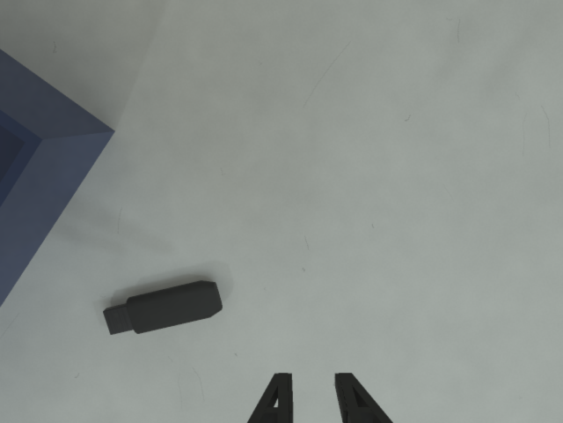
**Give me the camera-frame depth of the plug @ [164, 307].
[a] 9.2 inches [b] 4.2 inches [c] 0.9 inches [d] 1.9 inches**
[a]

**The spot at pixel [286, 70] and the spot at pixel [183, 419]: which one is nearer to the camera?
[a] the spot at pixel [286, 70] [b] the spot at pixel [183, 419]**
[a]

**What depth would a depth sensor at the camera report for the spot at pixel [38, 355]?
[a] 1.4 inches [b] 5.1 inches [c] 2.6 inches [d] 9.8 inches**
[d]

